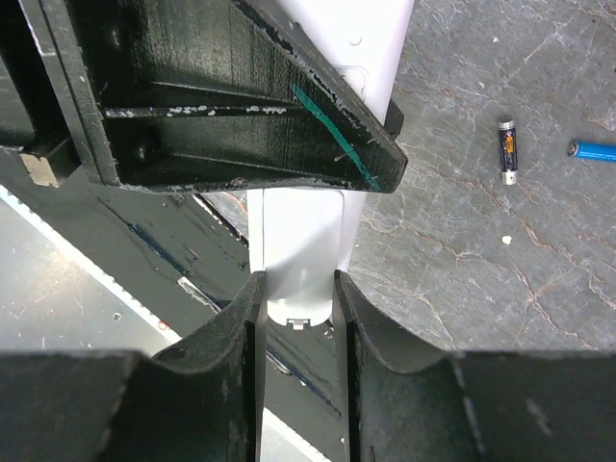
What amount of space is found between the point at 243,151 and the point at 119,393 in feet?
0.28

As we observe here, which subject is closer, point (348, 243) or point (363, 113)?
point (363, 113)

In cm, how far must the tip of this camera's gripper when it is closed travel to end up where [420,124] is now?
15.8

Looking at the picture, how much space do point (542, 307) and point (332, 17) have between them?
29.3cm

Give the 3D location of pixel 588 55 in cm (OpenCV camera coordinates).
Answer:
(17.1, -10.7, 22.5)

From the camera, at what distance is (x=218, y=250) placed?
30.7 cm

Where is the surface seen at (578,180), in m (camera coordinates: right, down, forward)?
(0.186, -0.035, 0.254)

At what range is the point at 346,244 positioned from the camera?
5.66 inches

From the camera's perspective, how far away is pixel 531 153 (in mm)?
251

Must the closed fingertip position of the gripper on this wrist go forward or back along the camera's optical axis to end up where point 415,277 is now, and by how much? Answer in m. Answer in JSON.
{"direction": "forward", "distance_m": 0.147}

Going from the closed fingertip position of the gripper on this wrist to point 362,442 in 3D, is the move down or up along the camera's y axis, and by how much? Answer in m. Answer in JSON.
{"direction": "down", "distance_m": 0.024}

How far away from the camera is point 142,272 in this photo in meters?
0.32

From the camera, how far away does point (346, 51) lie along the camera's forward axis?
0.309 feet

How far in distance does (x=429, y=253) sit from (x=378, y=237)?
0.135 ft

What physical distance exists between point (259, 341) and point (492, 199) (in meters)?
0.23

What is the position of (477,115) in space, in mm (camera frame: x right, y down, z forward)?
(113, -77, 245)

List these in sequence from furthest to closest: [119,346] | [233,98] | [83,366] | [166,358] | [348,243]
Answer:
[119,346]
[348,243]
[233,98]
[166,358]
[83,366]

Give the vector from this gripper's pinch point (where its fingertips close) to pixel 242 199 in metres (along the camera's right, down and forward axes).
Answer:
(-0.047, -0.043, 0.139)

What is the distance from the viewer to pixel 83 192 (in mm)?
299

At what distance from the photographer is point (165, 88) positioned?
0.314ft

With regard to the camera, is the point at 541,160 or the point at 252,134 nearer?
the point at 252,134

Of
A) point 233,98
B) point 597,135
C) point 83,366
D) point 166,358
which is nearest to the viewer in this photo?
point 83,366

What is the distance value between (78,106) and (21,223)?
0.988 feet

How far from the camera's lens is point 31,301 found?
349mm

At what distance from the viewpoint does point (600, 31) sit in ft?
0.72

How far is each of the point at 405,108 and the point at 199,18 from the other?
191mm

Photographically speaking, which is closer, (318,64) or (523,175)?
(318,64)
